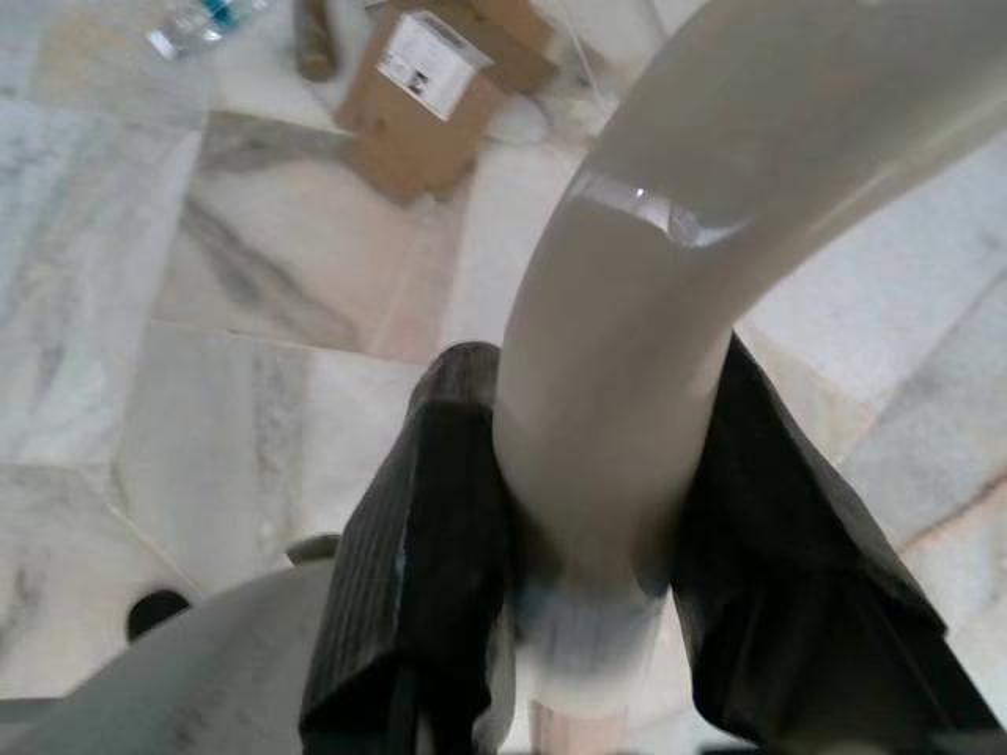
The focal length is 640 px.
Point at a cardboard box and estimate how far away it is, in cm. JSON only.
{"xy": [433, 79], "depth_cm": 66.7}
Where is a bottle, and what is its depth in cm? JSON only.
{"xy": [197, 25], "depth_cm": 75.5}
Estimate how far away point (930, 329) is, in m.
0.695
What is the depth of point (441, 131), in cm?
67.9
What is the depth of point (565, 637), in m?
0.074
